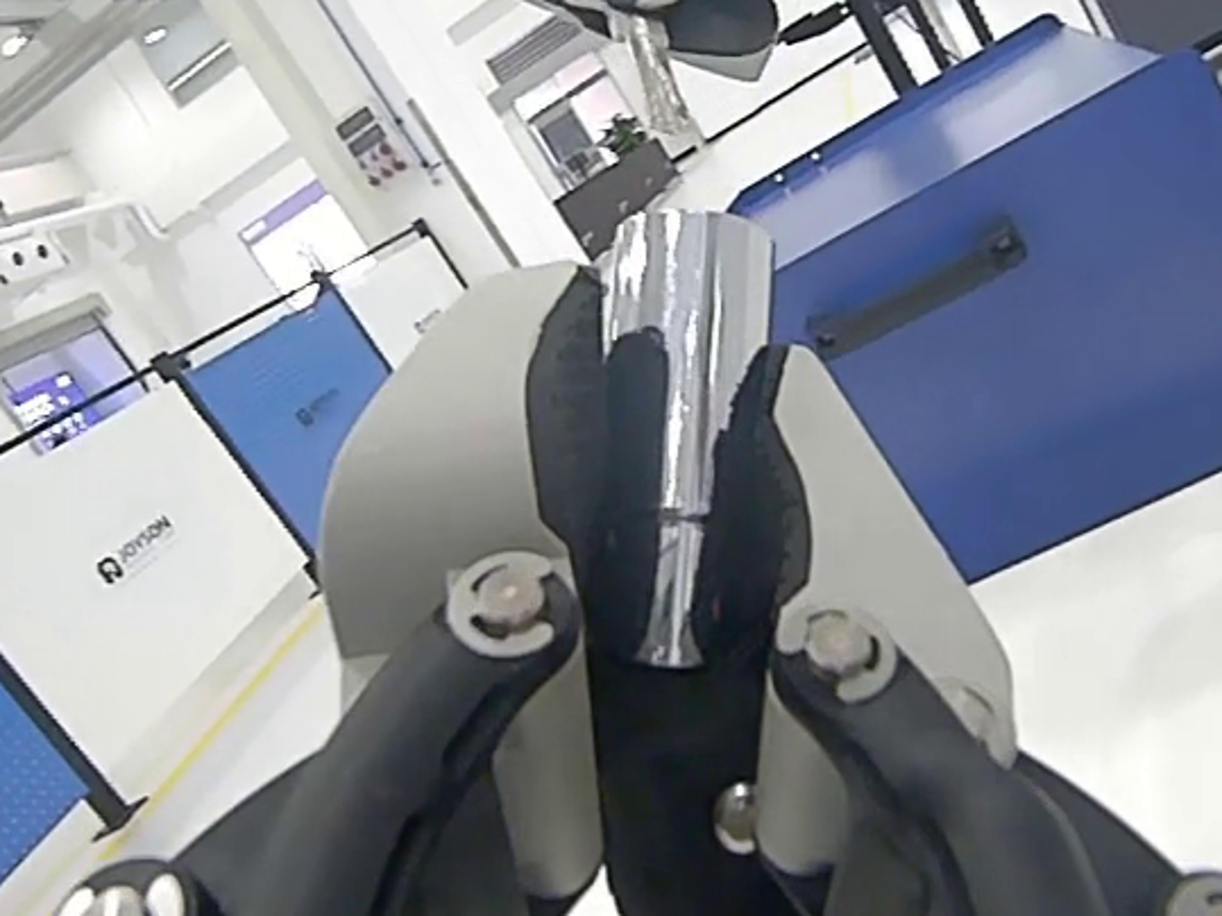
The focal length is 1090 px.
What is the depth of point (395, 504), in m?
0.099
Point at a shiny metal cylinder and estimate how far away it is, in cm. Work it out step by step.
Pixel: (685, 280)
Edge pixels: (688, 214), (688, 667)
Size in pixels = 667 - 214 = 453 px
Real size ≈ 5.0 cm
Distance from the camera = focal length * real size / size in pixels = 1090 * 5.0 / 453 = 12.0 cm
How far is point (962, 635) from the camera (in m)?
0.094
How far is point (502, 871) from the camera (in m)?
0.087
